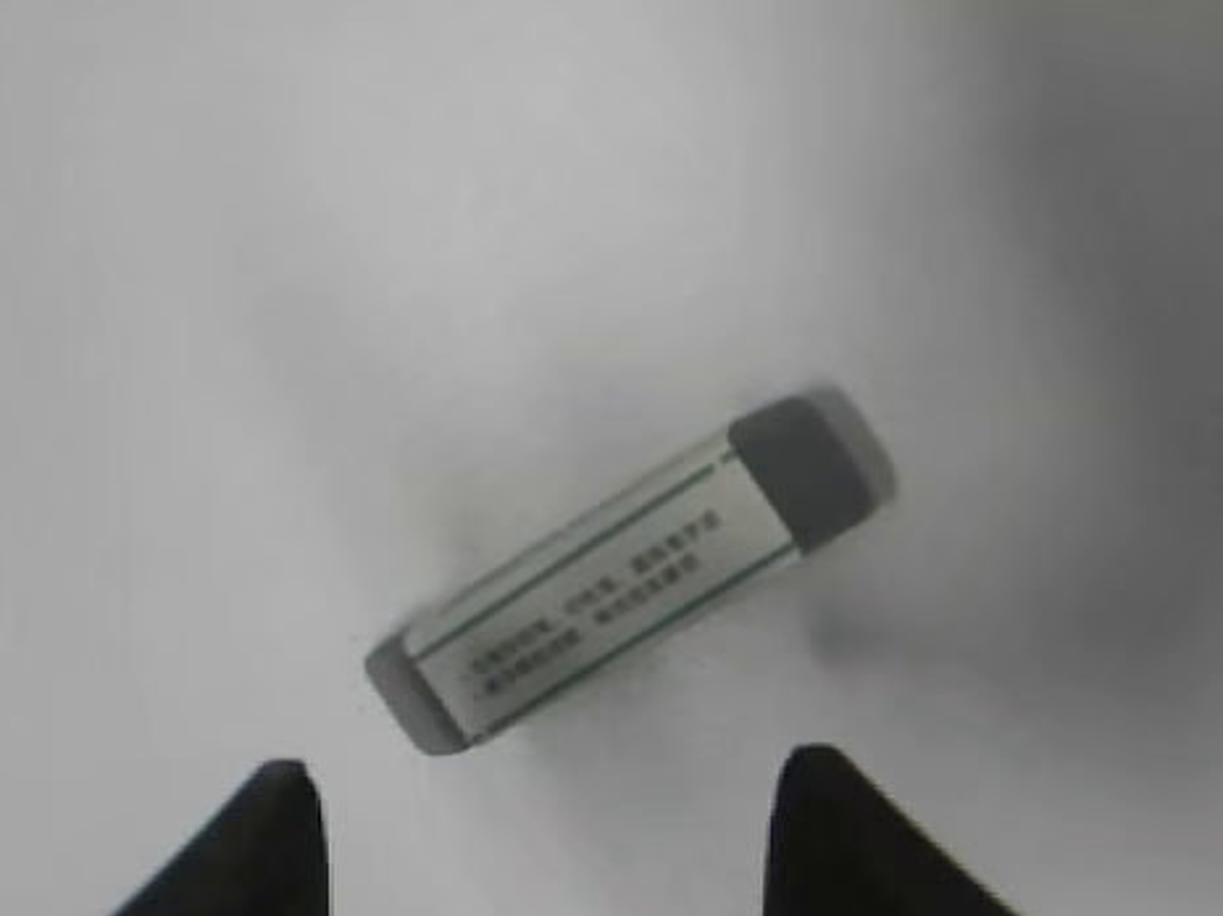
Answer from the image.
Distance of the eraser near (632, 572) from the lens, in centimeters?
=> 14.4 cm
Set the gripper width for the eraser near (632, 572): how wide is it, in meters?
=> 0.016 m
